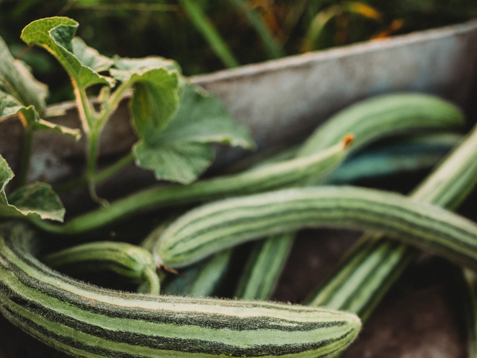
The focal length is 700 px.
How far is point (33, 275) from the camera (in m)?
0.450
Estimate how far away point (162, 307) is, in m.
0.438
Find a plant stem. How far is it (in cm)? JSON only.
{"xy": [25, 156], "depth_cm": 53.2}
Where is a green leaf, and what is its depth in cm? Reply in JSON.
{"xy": [189, 138], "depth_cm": 56.8}
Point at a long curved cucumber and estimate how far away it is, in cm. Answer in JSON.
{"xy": [151, 320], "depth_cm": 43.1}
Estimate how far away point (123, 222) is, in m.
0.558
